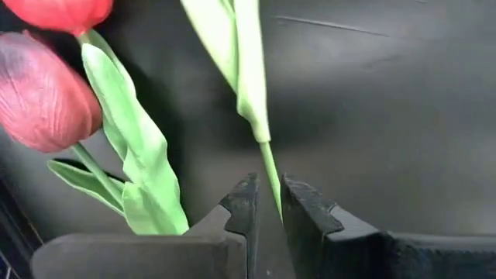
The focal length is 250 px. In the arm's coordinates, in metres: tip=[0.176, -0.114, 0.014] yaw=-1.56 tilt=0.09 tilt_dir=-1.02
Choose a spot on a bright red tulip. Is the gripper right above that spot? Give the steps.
Bright red tulip: pixel (50, 111)
Where the gripper would land: (265, 163)
Offset right in the image: about -0.084 m
Offset up in the image: about 0.035 m
Image right, in the arm's axes = (cos(yaw), sin(yaw)) = (cos(-1.56), sin(-1.56)) = (0.011, -1.000)
Image up, in the arm's axes = (-sin(yaw), cos(yaw)) = (1.000, 0.011)
Move = offset right * image right + offset up * image up = -0.084 * (0.011, -1.000) + 0.035 * (1.000, 0.011) = (0.034, 0.084) m
New position = tip + move = (0.176, -0.114) + (0.034, 0.084) = (0.210, -0.030) m
Distance to move = sqrt(0.034^2 + 0.084^2) = 0.091 m
Lined up (within 0.02 m)? 0.091 >= 0.02, so no
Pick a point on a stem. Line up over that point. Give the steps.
Stem: pixel (80, 150)
Where the gripper would land: (265, 163)
Offset right in the image: about -0.092 m
Offset up in the image: about 0.011 m
Image right, in the arm's axes = (cos(yaw), sin(yaw)) = (cos(-1.56), sin(-1.56)) = (0.011, -1.000)
Image up, in the arm's axes = (-sin(yaw), cos(yaw)) = (1.000, 0.011)
Move = offset right * image right + offset up * image up = -0.092 * (0.011, -1.000) + 0.011 * (1.000, 0.011) = (0.010, 0.092) m
New position = tip + move = (0.176, -0.114) + (0.010, 0.092) = (0.186, -0.022) m
Distance to move = sqrt(0.010^2 + 0.092^2) = 0.093 m
Lined up to begin with (within 0.02 m)? 0.093 >= 0.02, so no
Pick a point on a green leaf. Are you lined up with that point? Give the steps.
Green leaf: pixel (80, 178)
Where the gripper would land: (265, 163)
Offset right in the image: about -0.098 m
Offset up in the image: about -0.006 m
Image right, in the arm's axes = (cos(yaw), sin(yaw)) = (cos(-1.56), sin(-1.56)) = (0.011, -1.000)
Image up, in the arm's axes = (-sin(yaw), cos(yaw)) = (1.000, 0.011)
Move = offset right * image right + offset up * image up = -0.098 * (0.011, -1.000) + (-0.006) * (1.000, 0.011) = (-0.007, 0.098) m
New position = tip + move = (0.176, -0.114) + (-0.007, 0.098) = (0.169, -0.016) m
Distance to move = sqrt((-0.007)^2 + 0.098^2) = 0.098 m
Lined up (within 0.02 m)? 0.098 >= 0.02, so no
